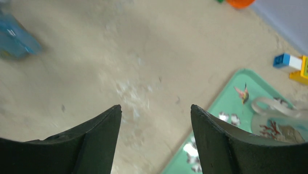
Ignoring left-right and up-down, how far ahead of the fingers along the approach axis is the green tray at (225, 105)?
about 16.8 cm

